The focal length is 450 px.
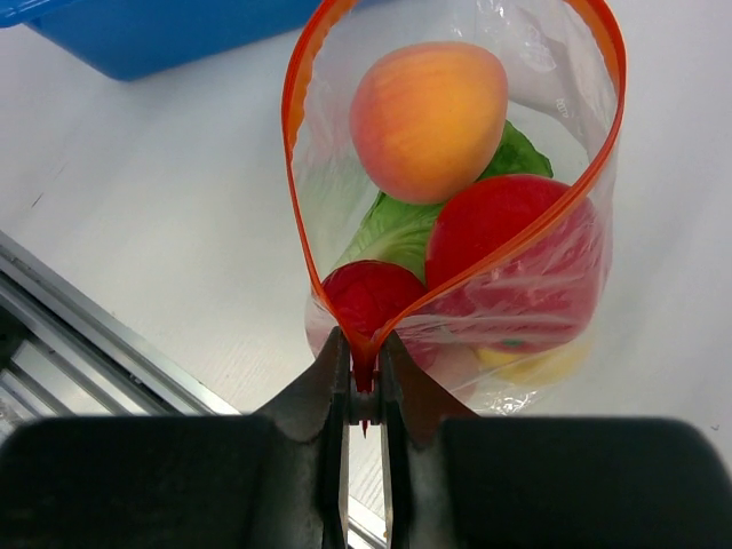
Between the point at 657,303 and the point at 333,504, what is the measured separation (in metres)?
0.342

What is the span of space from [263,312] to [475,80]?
0.247 metres

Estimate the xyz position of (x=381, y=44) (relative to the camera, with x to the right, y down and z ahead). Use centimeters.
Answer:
(1.0, -21.2, 40.2)

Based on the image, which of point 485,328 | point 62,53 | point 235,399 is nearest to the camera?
point 485,328

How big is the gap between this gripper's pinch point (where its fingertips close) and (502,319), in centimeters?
7.1

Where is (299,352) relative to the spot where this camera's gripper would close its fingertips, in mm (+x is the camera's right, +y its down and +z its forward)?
(-56, 40, 211)

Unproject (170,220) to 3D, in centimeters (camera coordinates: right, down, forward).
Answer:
(-17.7, -5.3, 39.6)

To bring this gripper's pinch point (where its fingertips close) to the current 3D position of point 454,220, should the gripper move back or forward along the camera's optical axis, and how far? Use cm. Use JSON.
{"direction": "forward", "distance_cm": 4.9}

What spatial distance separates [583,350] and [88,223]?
43.6 cm

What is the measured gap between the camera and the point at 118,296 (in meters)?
0.390

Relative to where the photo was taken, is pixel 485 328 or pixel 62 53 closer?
pixel 485 328

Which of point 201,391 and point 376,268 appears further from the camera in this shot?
point 201,391

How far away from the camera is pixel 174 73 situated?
0.424 meters

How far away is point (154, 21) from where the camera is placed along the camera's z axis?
13.84 inches

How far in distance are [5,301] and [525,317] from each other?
1.480 ft

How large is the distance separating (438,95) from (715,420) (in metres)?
0.301

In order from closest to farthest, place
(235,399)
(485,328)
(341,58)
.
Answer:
1. (485,328)
2. (235,399)
3. (341,58)

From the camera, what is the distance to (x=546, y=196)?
0.185 metres

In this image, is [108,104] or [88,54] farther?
[108,104]

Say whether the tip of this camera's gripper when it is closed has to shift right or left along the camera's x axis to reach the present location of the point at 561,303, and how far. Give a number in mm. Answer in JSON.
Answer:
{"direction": "right", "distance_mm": 85}

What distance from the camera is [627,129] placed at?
0.358m

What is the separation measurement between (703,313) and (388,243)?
250mm

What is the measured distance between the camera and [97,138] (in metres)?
0.423

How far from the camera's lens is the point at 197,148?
40.6 cm

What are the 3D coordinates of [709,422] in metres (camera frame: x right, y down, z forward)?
(0.239, 0.101, 0.312)

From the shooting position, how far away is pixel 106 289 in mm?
393

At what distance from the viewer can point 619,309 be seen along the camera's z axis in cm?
33.4
